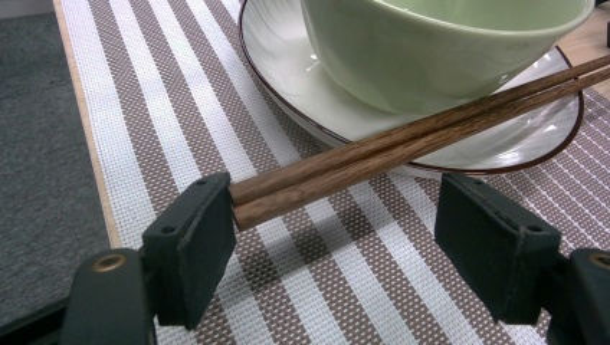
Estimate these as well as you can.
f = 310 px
**please estimate depth for the white saucer located at [518, 135]
Report lengths in metres. Reply in plain English.**
Looks like 0.153 meters.

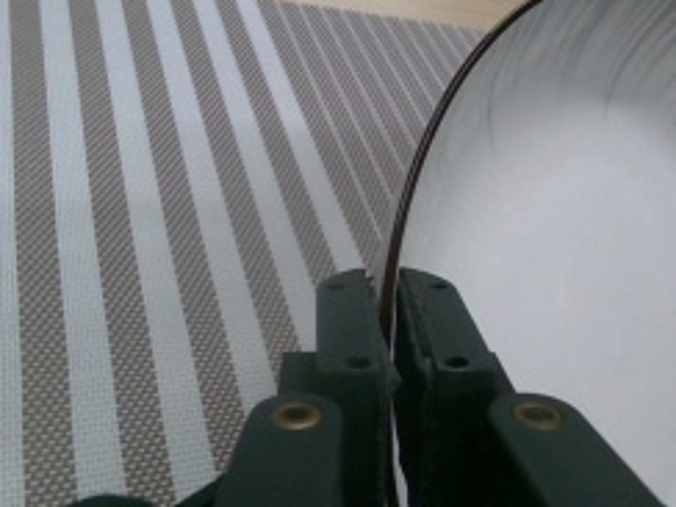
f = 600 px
**please estimate depth for the plate located at [627, 267]
Report lengths in metres. Reply in plain English.**
Looks like 0.189 meters.

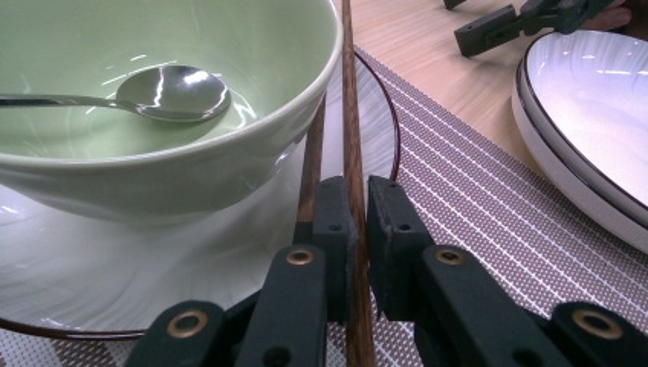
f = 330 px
**please estimate depth for the small white plate located at [115, 276]
Report lengths in metres. Reply in plain English.**
Looks like 0.121 meters.

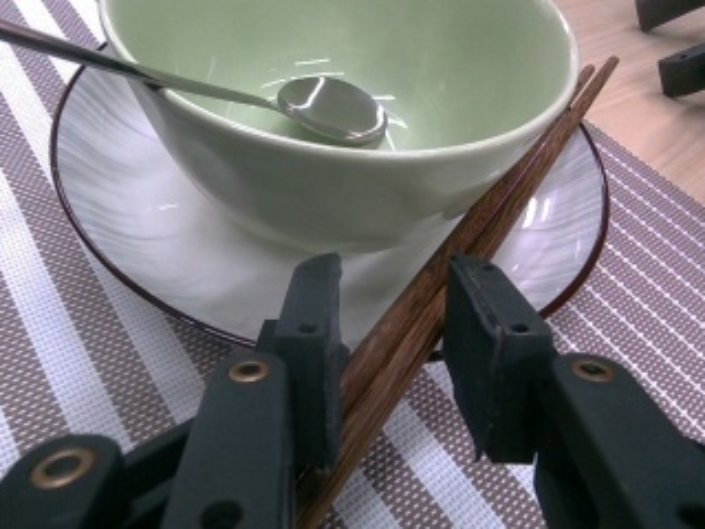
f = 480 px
**please estimate depth for the white saucer located at [135, 221]
Report lengths in metres. Reply in plain English.**
Looks like 0.147 meters.

